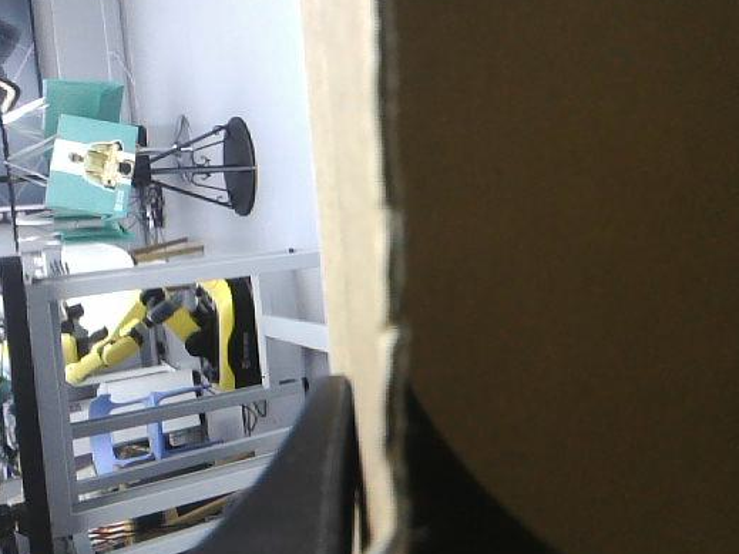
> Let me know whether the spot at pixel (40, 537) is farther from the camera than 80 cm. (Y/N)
Y.
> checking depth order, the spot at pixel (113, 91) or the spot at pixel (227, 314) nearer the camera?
The spot at pixel (227, 314).
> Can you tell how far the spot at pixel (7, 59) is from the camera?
454 cm.
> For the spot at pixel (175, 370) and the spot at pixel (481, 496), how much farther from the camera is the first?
417 cm.
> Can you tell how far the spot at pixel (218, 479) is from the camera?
183 cm.
